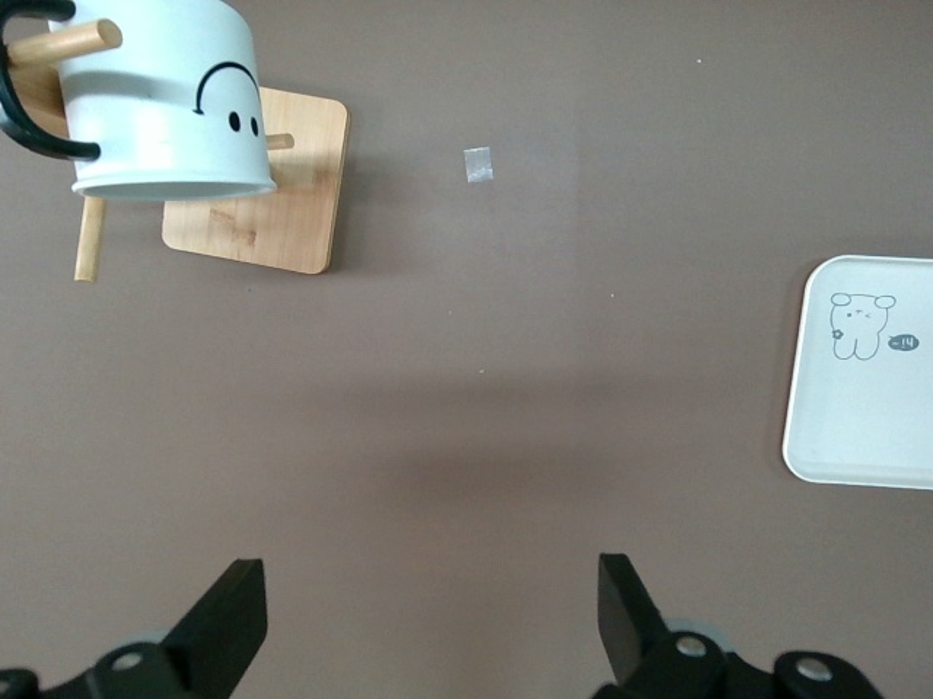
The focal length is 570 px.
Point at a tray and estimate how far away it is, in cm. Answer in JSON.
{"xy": [860, 411], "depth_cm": 54.0}
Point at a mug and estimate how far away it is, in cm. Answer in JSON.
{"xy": [164, 109], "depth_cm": 24.9}
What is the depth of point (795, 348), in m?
0.535
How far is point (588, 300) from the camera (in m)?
0.537
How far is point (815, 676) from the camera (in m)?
0.093
